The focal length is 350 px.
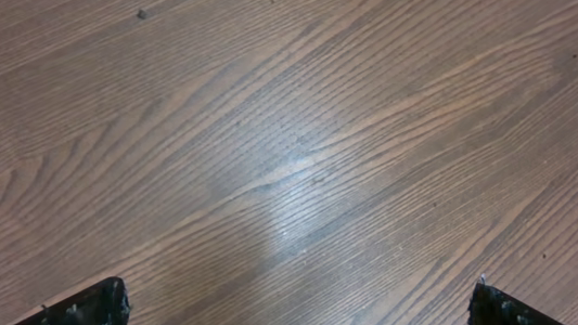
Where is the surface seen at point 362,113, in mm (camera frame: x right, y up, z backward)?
(79, 52, -374)

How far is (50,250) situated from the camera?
1.071 ft

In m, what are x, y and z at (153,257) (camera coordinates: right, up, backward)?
(-0.127, -0.089, -0.332)

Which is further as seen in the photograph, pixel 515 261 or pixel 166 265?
pixel 515 261

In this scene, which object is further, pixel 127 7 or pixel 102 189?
pixel 127 7

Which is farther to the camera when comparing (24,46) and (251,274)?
(24,46)

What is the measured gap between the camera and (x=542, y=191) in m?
0.375

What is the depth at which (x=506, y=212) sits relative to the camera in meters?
0.367

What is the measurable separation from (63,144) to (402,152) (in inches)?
13.26

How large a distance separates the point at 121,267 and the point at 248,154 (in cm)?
15.8

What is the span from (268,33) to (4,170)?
0.939 ft

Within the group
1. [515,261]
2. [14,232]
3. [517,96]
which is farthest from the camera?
[517,96]

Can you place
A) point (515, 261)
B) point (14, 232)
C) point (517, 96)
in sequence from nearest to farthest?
point (14, 232)
point (515, 261)
point (517, 96)

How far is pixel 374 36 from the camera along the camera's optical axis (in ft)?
1.283

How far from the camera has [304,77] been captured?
14.80 inches

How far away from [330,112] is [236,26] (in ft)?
0.440

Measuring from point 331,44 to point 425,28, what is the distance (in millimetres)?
113

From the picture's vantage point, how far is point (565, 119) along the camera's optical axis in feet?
1.287

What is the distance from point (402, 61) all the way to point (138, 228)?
1.063 ft

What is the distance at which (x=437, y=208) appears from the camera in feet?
1.188

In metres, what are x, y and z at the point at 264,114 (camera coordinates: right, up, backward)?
(-0.025, 0.049, -0.365)

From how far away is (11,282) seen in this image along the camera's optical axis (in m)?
0.319

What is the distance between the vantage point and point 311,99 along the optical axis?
14.66 inches
